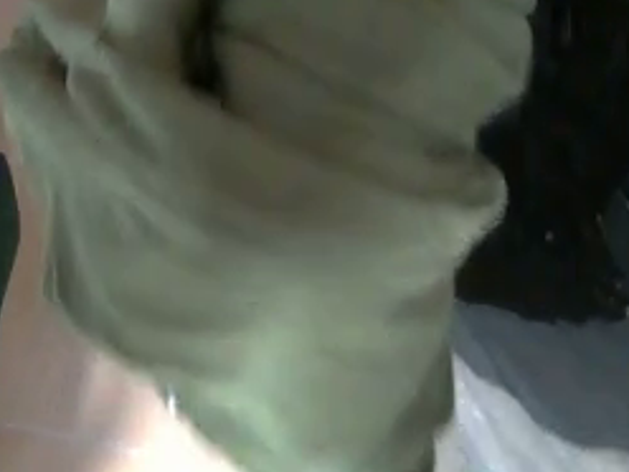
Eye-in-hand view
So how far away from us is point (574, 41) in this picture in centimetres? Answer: 64.2 centimeters.
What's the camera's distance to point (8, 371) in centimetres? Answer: 61.8 centimeters.
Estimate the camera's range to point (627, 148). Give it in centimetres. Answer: 67.5 centimeters.
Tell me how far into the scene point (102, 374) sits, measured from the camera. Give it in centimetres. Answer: 63.8 centimeters.
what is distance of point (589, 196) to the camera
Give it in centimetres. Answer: 68.3 centimeters.
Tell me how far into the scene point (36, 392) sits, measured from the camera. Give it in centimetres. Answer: 62.9 centimeters.
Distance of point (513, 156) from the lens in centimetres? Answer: 65.9 centimeters.
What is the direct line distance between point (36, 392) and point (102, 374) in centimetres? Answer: 5.3 centimeters.
